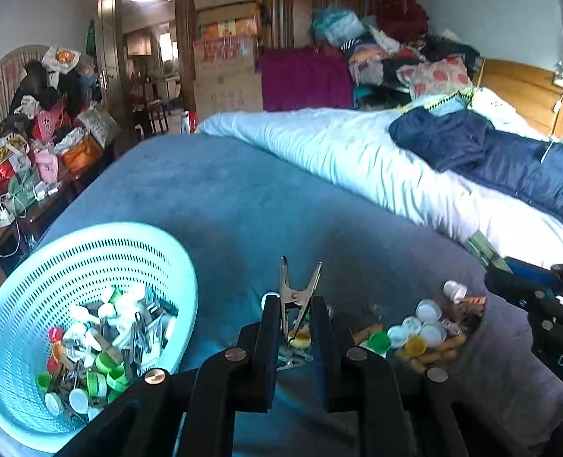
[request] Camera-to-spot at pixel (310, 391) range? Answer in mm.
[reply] approximately 252 millimeters
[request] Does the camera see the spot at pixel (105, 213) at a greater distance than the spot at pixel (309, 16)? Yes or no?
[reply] no
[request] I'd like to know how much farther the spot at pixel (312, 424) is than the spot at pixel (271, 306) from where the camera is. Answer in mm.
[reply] approximately 108 millimeters
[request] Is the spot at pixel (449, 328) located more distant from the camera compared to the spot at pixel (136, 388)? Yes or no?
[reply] yes
